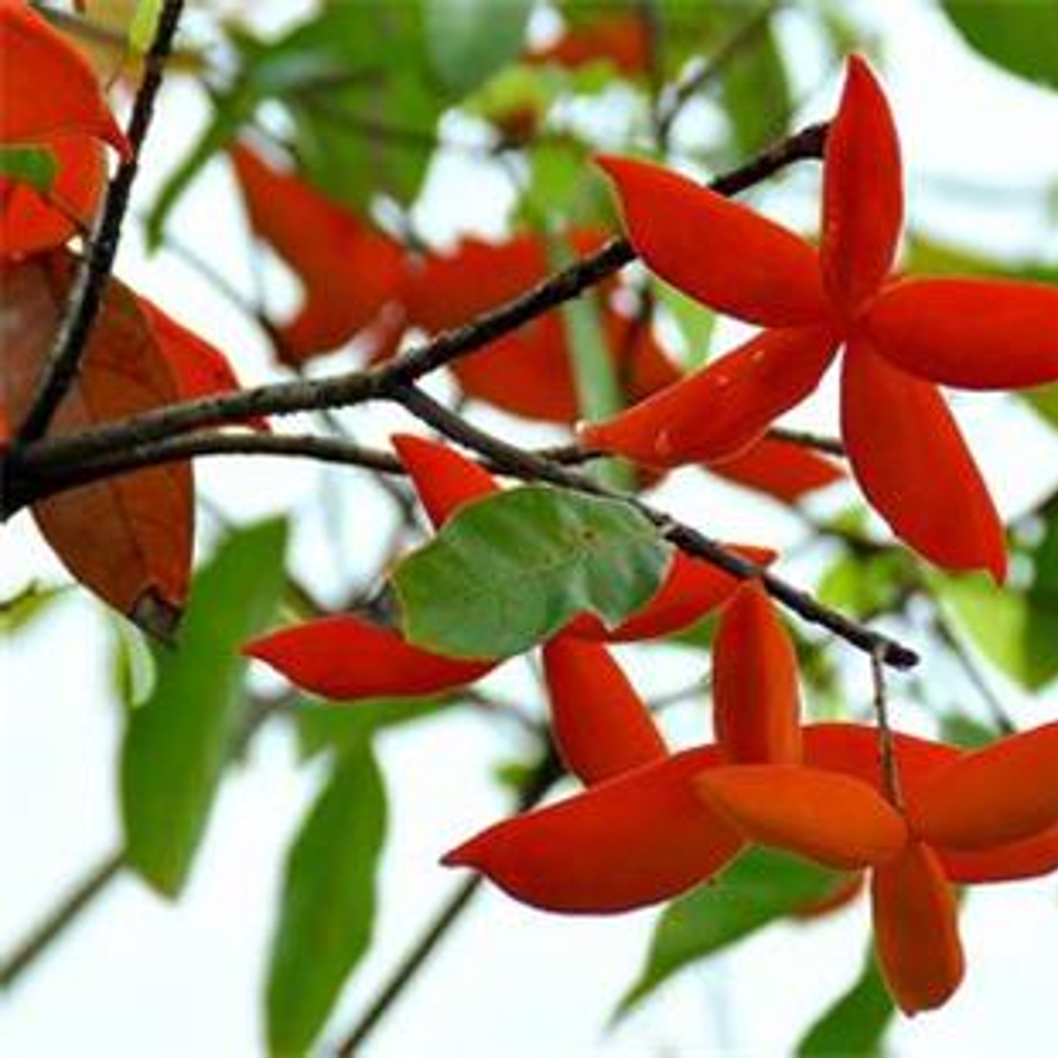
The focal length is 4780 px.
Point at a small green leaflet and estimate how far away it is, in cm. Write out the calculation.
Pixel: (196, 708)
Endpoints: (141, 875), (261, 523)
Apparent span = √((261 − 141)² + (875 − 523)²) = 372 px
Real span ≈ 9.9 cm
Depth = focal length × real span / apparent span = 4780 × 9.9 / 372 = 127.2 cm
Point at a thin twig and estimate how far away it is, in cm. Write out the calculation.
Pixel: (656, 517)
Endpoints: (397, 394), (916, 660)
Apparent span = √((916 − 397)² + (660 − 394)²) = 583 px
Real span ≈ 9.6 cm
Depth = focal length × real span / apparent span = 4780 × 9.6 / 583 = 78.7 cm
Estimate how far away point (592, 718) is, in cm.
81.4
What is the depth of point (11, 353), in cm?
87.8
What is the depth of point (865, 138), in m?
0.781
